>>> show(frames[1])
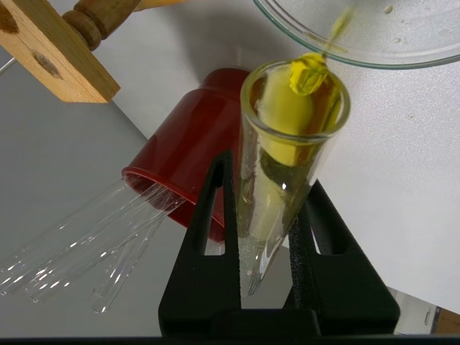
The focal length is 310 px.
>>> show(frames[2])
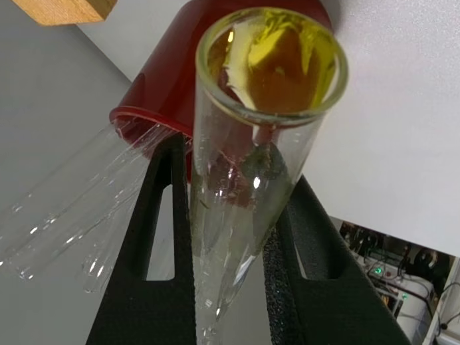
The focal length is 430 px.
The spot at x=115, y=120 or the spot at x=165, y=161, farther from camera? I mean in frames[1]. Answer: the spot at x=115, y=120
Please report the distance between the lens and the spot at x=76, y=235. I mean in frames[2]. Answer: 40.7 cm
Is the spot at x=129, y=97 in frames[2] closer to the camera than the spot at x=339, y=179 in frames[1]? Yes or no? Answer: yes
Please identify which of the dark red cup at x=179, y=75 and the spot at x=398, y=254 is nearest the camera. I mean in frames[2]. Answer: the dark red cup at x=179, y=75
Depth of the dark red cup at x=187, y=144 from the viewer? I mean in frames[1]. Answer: 16.5 cm
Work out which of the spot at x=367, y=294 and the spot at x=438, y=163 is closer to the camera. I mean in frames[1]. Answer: the spot at x=367, y=294
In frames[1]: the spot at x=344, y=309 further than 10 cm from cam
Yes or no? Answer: no
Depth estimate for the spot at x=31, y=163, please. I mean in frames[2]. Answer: 35.1 cm
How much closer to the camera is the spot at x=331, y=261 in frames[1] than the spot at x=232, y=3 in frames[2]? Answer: 10.8 cm
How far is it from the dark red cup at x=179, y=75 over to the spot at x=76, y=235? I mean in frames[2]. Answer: 28.7 cm
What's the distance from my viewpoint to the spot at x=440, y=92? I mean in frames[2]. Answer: 22.2 cm
